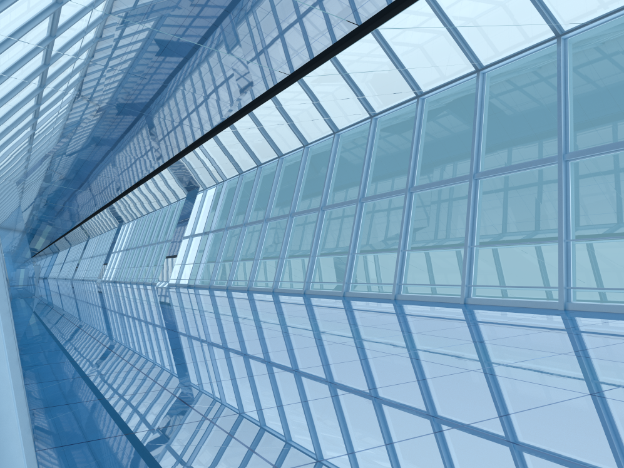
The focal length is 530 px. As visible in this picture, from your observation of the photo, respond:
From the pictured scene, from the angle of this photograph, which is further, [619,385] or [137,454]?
[619,385]

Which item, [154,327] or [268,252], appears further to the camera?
[268,252]

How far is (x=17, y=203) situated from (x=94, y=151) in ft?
29.0

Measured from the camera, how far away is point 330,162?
1593cm

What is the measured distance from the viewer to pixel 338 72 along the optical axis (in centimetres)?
820

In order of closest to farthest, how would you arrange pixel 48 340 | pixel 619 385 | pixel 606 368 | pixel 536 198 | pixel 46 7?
pixel 619 385 < pixel 606 368 < pixel 46 7 < pixel 48 340 < pixel 536 198

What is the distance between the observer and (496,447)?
9.02 ft

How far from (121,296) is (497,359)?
1572 cm

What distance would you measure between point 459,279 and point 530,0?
4363cm

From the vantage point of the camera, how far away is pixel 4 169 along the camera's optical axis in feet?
61.8

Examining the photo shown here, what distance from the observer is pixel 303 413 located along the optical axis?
3.48m

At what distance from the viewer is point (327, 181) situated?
623 inches

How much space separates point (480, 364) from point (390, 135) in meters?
43.9

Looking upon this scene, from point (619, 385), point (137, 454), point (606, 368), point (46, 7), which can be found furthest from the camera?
point (46, 7)

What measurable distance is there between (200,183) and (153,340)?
54.4ft

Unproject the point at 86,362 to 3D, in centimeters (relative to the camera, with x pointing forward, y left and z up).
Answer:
(565, 215, -116)

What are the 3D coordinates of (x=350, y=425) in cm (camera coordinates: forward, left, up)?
(319, -20, -95)

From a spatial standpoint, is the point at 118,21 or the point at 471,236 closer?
the point at 118,21

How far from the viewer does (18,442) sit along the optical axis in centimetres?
142

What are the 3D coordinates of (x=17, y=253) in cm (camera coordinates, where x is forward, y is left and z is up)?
(2133, 1122, -66)

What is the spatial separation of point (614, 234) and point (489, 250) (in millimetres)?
14891

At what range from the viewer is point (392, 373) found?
14.6 feet

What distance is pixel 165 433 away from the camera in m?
3.22
